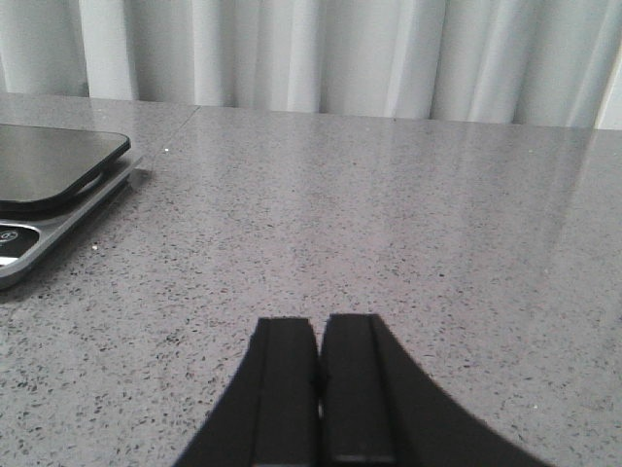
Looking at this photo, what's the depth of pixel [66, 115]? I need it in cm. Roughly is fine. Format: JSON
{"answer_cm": 59}

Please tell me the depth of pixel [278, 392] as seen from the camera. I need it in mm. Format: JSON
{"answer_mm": 81}

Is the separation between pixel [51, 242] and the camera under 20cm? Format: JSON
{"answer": false}

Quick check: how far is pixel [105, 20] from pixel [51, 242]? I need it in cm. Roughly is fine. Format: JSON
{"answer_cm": 46}

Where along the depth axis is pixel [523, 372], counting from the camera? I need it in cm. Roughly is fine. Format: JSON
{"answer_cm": 24}

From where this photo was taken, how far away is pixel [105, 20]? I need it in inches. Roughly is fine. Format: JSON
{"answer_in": 25}

